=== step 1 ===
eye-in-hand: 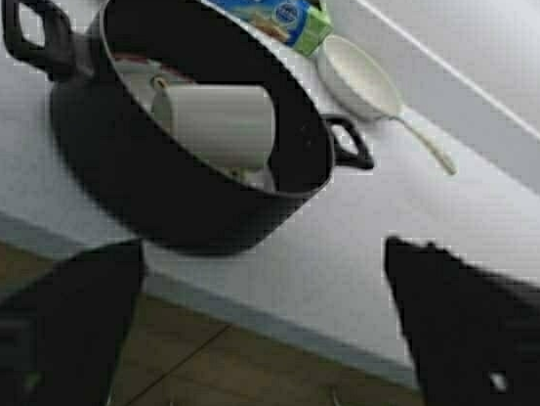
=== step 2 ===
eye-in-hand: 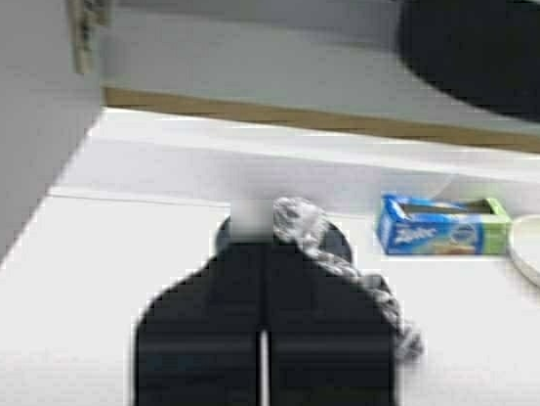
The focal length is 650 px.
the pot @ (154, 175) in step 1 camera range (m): 0.447
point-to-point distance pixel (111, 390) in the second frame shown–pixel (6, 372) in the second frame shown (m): 0.115
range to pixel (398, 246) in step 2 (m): 0.910
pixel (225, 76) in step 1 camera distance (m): 0.630
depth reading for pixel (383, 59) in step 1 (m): 0.996
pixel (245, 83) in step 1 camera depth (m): 0.627
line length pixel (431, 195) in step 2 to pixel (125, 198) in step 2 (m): 0.444
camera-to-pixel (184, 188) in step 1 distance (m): 0.451
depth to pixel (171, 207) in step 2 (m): 0.945
